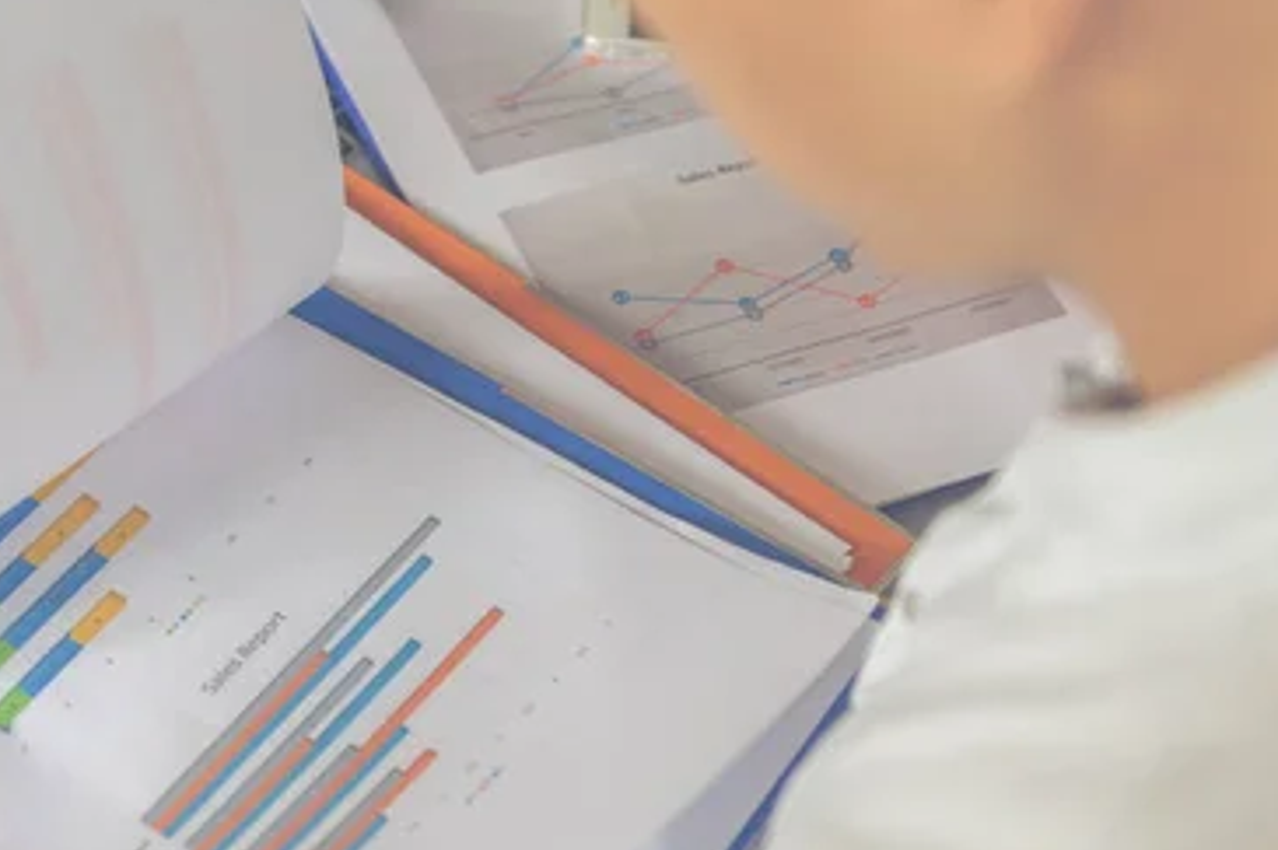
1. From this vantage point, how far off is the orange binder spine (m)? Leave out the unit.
0.764
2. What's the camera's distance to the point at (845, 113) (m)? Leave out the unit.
0.549
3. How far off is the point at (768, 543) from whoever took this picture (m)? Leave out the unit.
0.721
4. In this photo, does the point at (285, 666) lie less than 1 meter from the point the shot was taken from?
Yes
